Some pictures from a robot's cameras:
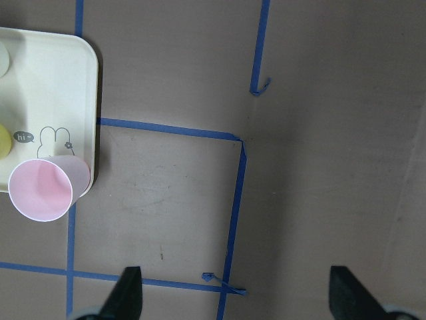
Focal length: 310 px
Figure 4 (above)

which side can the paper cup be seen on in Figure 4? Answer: Left.
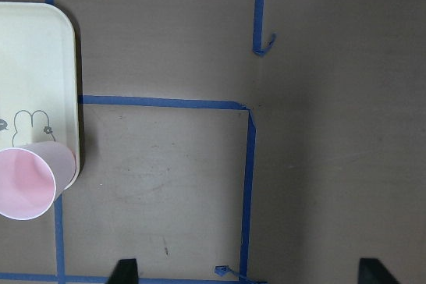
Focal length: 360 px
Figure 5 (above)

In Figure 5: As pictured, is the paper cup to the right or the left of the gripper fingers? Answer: Left.
